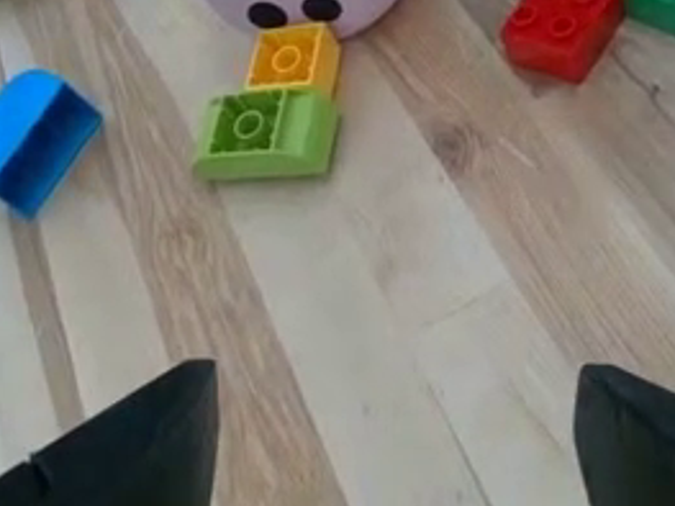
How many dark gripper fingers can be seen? Two gripper fingers can be seen.
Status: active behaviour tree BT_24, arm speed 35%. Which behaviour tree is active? BT_24
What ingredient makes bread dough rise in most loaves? Yeast
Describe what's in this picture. Colourful plastic toy bricks and part of a light purple object with black oval spots lie on a wood-look surface, with dark gripper fingers in the lower corners.
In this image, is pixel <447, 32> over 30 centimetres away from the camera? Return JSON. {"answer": true}
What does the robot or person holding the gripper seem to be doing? It looks like they are picking up or sorting toys, though nothing is being held yet.
